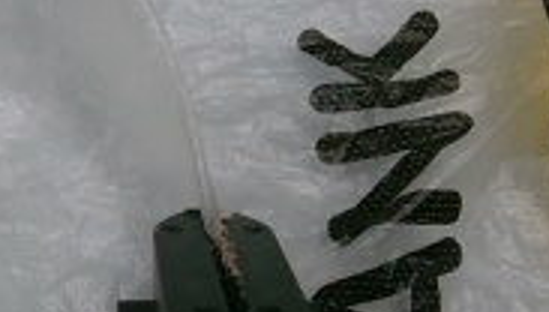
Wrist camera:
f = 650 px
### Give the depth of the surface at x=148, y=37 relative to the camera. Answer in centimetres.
Around 12.7 cm.

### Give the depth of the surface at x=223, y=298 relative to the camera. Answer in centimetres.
Around 8.2 cm.

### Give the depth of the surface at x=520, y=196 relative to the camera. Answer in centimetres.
Around 12.7 cm.

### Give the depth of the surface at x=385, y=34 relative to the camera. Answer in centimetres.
Around 14.6 cm.

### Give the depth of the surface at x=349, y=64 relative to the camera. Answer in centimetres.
Around 14.0 cm.

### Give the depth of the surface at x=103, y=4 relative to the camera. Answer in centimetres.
Around 12.8 cm.

